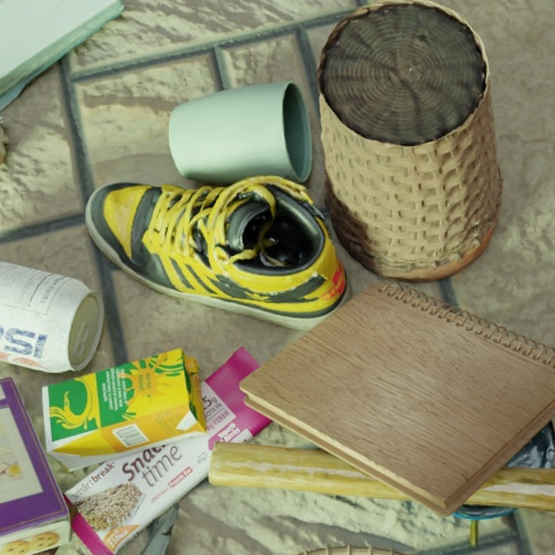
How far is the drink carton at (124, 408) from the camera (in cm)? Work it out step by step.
Edges: (45, 432), (200, 387)
Real span ≈ 12.8 cm
Apparent span = √((200 − 45)² + (432 − 387)²) = 161 px
Focal length ≈ 1110 px
Depth = focal length × real span / apparent span = 1110 × 12.8 / 161 = 88.2 cm
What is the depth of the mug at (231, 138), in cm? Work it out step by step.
Edges: (167, 132), (311, 132)
Real span ≈ 12.2 cm
Apparent span = 311 − 167 = 144 px
Depth = focal length × real span / apparent span = 1110 × 12.2 / 144 = 94.0 cm
